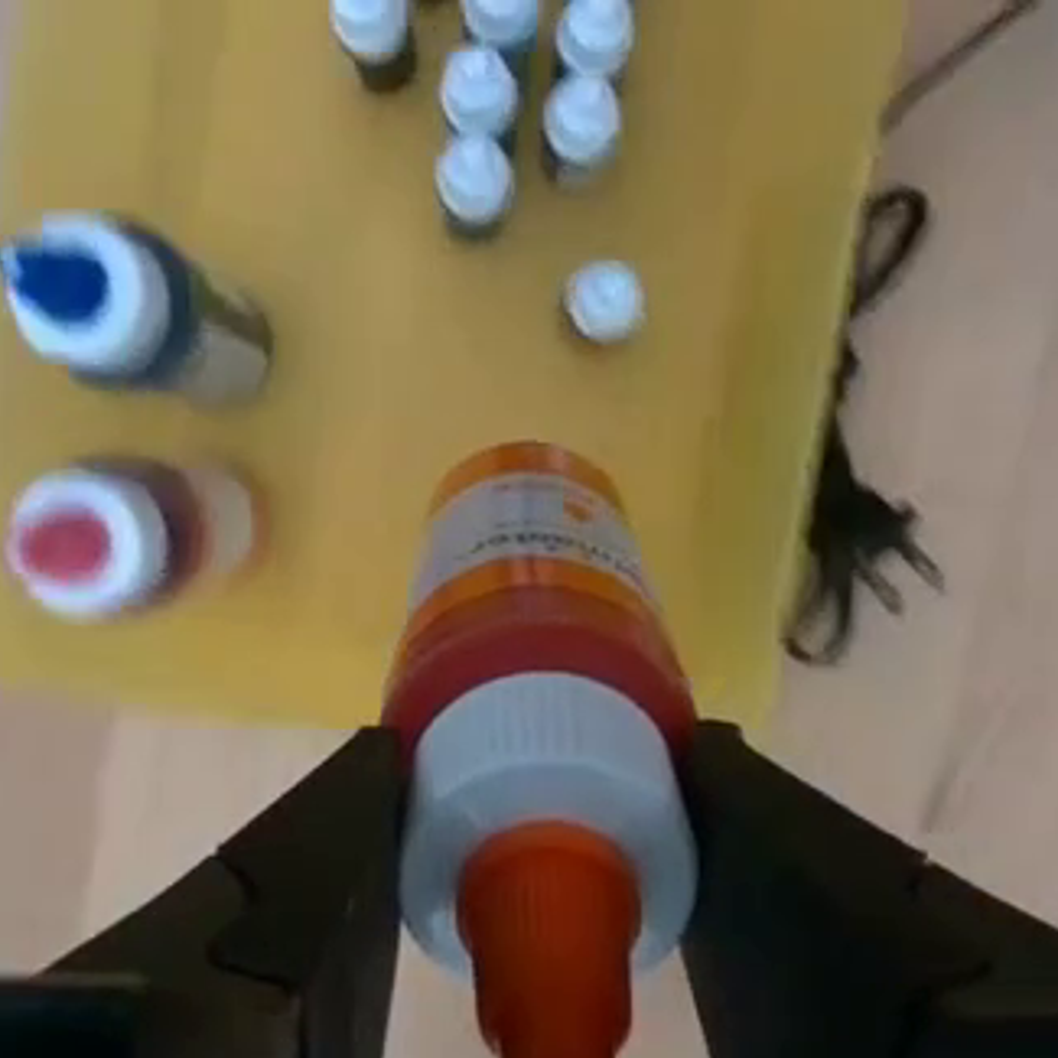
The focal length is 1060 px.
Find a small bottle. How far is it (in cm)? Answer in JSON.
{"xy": [125, 314], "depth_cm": 19.9}
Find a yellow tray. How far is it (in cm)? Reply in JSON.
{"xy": [196, 118], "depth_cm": 29.3}
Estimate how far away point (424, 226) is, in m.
0.293
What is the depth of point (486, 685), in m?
0.100
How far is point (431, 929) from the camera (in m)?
0.092
